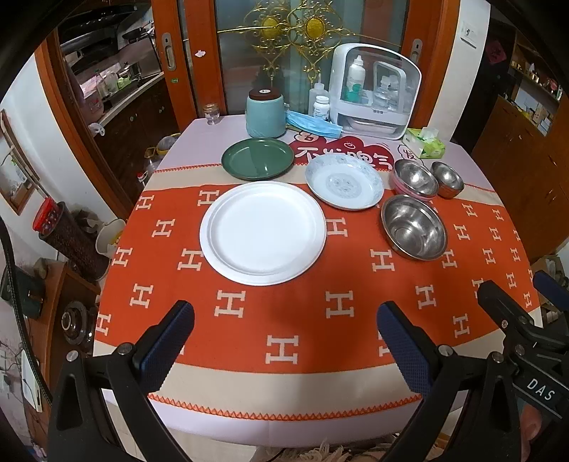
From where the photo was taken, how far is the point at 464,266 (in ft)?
1.192

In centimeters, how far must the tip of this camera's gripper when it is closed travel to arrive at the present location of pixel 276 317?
20.8

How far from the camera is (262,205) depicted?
43.2 cm

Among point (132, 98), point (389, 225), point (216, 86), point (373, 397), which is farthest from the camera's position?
point (132, 98)

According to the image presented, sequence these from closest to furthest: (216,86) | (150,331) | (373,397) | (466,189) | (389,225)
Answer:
(150,331)
(373,397)
(389,225)
(466,189)
(216,86)

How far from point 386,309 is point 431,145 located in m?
0.695

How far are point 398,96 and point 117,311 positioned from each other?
34.55 inches

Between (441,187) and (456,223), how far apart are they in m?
0.101

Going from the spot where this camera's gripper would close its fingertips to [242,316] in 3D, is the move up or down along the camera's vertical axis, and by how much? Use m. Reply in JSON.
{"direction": "down", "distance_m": 0.083}

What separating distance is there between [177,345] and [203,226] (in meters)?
0.324

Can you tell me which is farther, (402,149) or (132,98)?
(132,98)

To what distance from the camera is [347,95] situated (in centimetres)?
52.1

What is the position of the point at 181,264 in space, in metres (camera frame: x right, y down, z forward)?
(-0.184, 0.044, 0.366)

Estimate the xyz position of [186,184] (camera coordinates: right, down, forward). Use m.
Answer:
(-0.232, -0.136, 0.478)

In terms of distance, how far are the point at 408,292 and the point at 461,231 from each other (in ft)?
0.863

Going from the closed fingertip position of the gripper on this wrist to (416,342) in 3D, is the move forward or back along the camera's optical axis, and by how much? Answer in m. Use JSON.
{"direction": "back", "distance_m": 0.059}

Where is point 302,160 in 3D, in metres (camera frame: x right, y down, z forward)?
(0.048, -0.204, 0.527)

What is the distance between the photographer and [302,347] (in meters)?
0.296

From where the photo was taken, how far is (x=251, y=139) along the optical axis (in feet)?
1.789

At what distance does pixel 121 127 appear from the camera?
1005 mm

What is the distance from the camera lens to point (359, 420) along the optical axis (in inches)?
8.95

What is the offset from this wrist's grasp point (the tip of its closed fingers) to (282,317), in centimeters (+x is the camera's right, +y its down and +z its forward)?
(0.0, 8.3, 19.1)

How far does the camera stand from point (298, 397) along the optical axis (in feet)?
0.833

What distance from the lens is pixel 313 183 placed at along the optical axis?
457 mm

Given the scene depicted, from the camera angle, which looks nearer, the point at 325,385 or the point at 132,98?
the point at 325,385

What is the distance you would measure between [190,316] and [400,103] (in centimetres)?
71.9

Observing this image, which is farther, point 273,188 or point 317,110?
point 317,110
